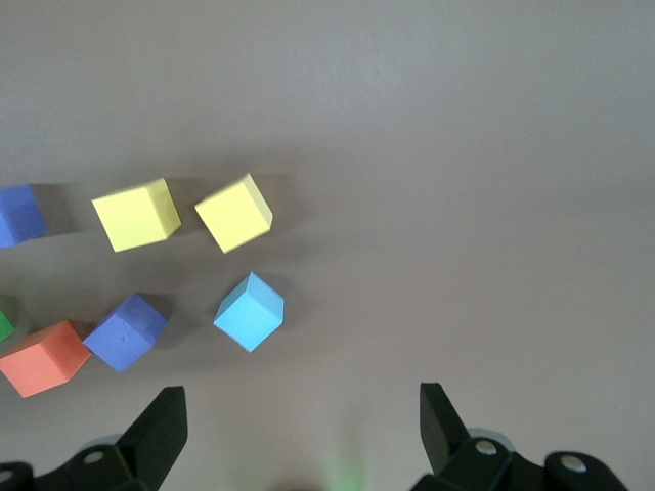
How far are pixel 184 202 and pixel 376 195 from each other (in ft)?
0.779

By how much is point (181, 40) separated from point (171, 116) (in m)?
0.081

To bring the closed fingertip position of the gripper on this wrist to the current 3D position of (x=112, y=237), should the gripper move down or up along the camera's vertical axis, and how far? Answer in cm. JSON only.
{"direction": "up", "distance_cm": 7.0}

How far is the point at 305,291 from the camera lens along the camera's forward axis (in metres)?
0.537

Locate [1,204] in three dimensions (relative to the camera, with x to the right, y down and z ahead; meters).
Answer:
(-0.353, -0.046, 0.422)

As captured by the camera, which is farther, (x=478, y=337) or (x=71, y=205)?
(x=478, y=337)

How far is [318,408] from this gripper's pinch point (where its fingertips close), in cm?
47.6

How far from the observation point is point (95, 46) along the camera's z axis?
424 mm

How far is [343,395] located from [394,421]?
0.098 m

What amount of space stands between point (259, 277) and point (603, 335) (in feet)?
1.706

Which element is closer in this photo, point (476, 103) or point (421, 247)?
point (476, 103)

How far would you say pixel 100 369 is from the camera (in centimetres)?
55.6

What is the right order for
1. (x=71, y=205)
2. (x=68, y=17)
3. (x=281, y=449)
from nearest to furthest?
(x=68, y=17) < (x=71, y=205) < (x=281, y=449)

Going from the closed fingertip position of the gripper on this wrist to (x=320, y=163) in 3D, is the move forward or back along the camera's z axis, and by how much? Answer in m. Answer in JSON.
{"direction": "forward", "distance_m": 0.318}

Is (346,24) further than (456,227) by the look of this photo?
No

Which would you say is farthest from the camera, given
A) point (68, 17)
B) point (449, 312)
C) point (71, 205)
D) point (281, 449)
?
point (281, 449)

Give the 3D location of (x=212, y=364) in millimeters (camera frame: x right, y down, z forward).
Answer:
(-168, 168, 565)

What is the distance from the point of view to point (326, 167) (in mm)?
484

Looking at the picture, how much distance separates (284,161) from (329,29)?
0.154m

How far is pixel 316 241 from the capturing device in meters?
0.515

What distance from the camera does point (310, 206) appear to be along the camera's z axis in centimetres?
49.9

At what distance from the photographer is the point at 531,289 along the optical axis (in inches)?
22.03

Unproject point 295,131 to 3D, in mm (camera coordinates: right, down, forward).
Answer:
(-41, -137, 468)

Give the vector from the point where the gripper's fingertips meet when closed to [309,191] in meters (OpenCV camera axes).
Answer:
(-0.014, -0.129, 0.329)

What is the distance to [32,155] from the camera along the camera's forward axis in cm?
45.6

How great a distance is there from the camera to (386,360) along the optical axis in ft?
1.908

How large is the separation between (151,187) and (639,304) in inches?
26.99
